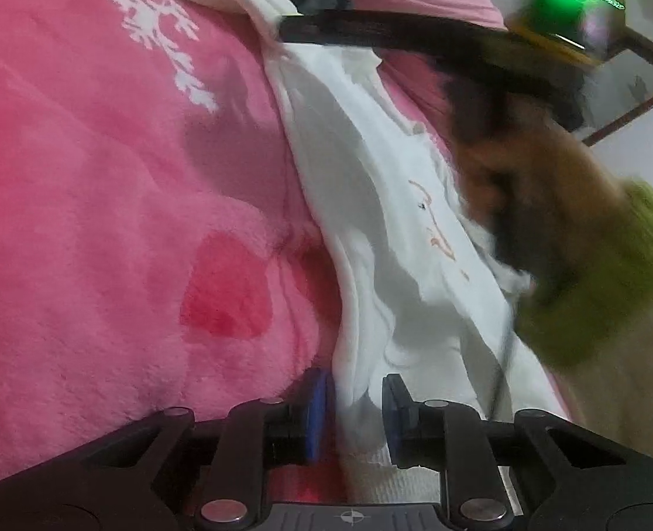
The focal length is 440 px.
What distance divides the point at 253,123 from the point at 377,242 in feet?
0.31

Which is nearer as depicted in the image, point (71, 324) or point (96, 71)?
point (71, 324)

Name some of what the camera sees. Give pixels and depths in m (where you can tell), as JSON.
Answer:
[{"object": "pink fleece blanket", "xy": [60, 200], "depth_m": 0.091}, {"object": "red heart", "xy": [227, 286], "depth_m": 0.130}, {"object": "white snowflake motif", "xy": [160, 42], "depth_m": 0.191}, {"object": "wood-framed mirror", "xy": [639, 83]}]

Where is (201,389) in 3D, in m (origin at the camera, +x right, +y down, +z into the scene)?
(-0.032, 0.031, 0.106)

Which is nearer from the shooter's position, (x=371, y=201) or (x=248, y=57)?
(x=371, y=201)

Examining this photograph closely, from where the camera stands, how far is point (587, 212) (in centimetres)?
19.9

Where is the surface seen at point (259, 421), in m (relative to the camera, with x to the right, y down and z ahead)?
(-0.015, 0.033, 0.089)

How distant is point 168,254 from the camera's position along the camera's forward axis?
0.11 metres

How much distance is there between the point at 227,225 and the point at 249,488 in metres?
0.10

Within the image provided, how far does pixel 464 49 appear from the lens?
176 mm

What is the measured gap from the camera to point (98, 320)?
86 mm

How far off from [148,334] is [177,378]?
0.01 metres

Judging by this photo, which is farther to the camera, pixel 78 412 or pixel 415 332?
pixel 415 332

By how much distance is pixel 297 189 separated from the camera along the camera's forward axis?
8.52 inches

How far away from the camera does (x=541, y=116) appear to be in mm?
195

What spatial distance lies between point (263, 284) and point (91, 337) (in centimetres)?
7.4

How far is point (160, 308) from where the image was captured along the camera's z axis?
0.10m

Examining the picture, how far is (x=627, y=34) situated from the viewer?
215.1 cm
